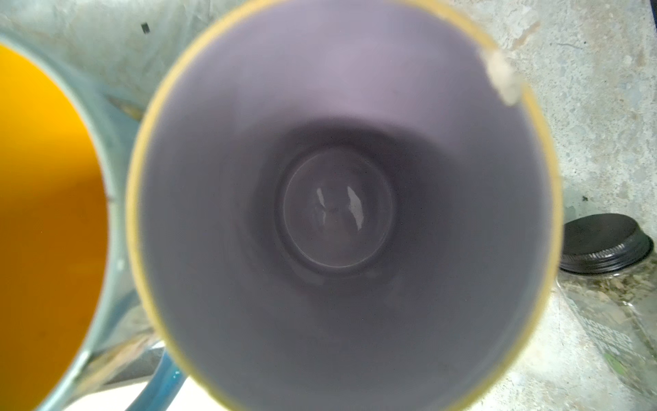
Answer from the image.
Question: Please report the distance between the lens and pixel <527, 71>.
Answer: Approximately 16.9 centimeters

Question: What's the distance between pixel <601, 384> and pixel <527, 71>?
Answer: Approximately 21.4 centimeters

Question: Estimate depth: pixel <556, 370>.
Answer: Approximately 16.1 centimeters

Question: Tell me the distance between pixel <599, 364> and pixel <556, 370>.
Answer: Approximately 3.1 centimeters

